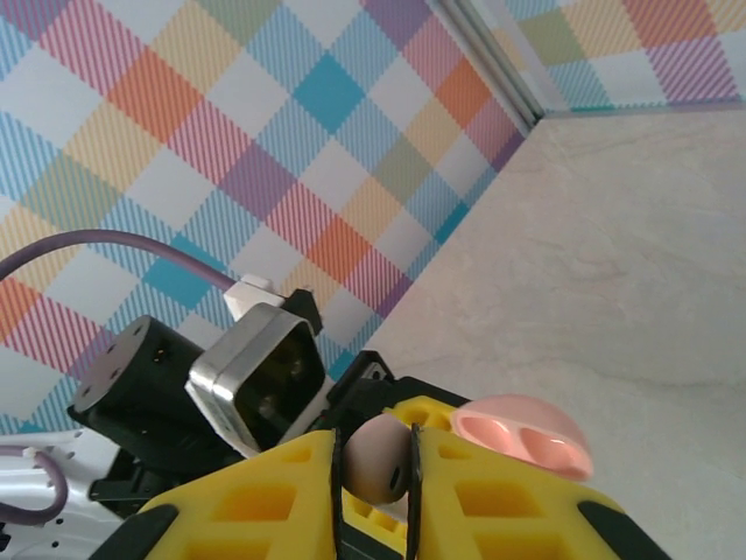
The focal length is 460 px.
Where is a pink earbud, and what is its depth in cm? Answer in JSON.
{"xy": [377, 454], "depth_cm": 8.4}
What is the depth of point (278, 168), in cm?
69.8
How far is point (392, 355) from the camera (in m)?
0.71
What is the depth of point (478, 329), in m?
0.61
